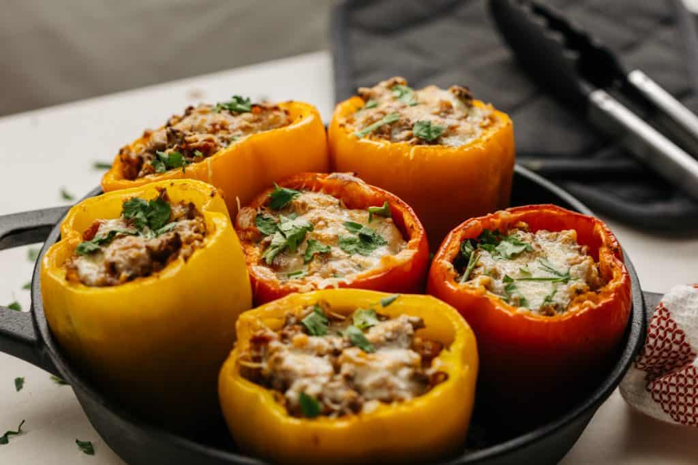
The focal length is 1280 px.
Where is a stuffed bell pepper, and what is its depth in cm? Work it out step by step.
Location: (150, 295)
Endpoints: (135, 188), (165, 423)
Span in the image = √((165 − 135)² + (423 − 188)²) = 237 px
True span ≈ 9.0 cm
Distance from the camera = focal length × true span ÷ span in the image = 1280 × 9.0 ÷ 237 = 48.6 cm
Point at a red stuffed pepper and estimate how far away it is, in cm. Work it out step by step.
Location: (330, 238)
Endpoints: (236, 230), (428, 245)
Span in the image = √((428 − 236)² + (245 − 230)²) = 193 px
True span ≈ 7.9 cm
Distance from the camera = focal length × true span ÷ span in the image = 1280 × 7.9 ÷ 193 = 52.4 cm
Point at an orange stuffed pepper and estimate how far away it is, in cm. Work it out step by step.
Location: (225, 148)
Endpoints: (104, 175), (324, 135)
Span in the image = √((324 − 104)² + (175 − 135)²) = 224 px
True span ≈ 9.9 cm
Distance from the camera = focal length × true span ÷ span in the image = 1280 × 9.9 ÷ 224 = 56.6 cm
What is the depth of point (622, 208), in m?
0.682
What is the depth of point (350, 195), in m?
0.550
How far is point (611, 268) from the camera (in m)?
0.506
